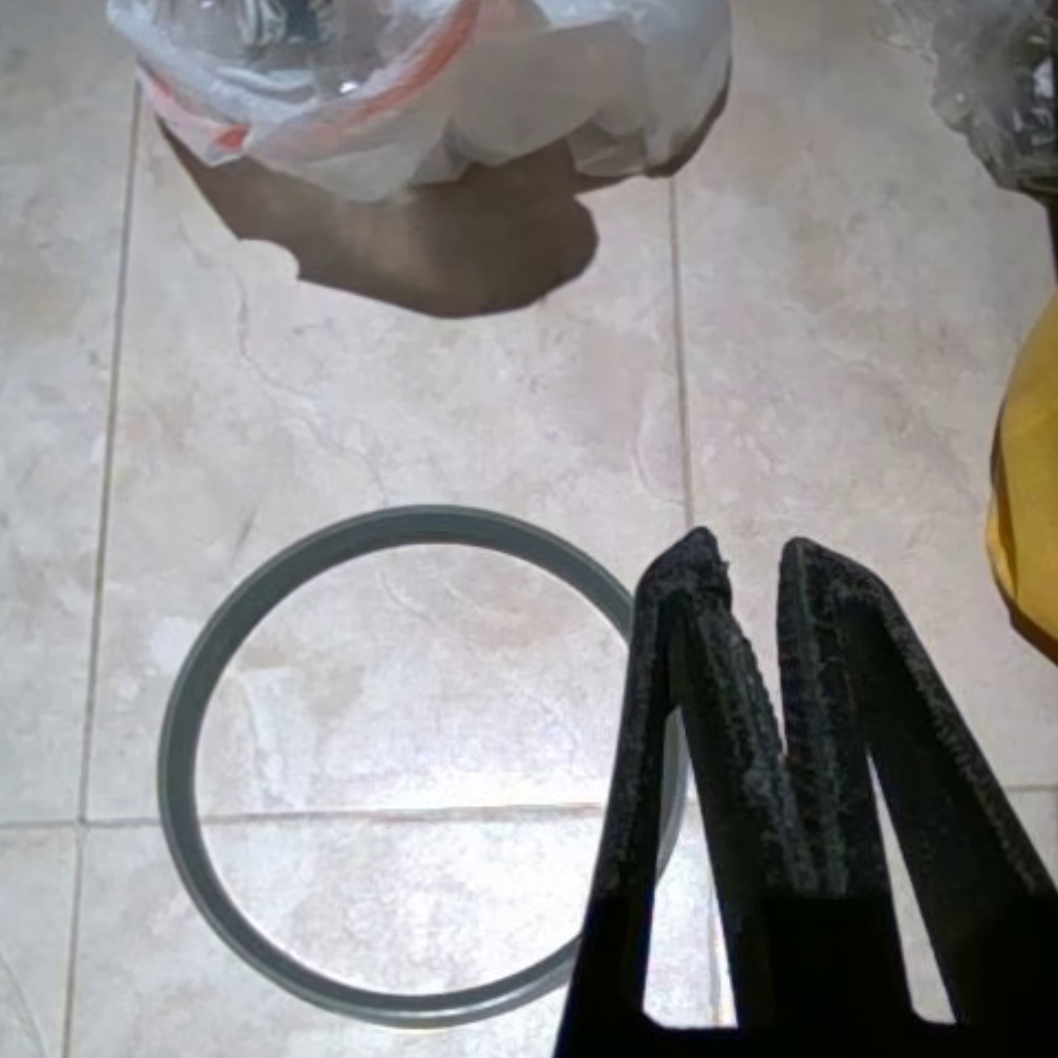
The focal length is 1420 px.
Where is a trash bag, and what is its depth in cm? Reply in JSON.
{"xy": [404, 14], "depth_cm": 57.7}
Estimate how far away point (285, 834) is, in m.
0.689
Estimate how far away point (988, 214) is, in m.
0.812
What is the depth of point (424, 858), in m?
0.687
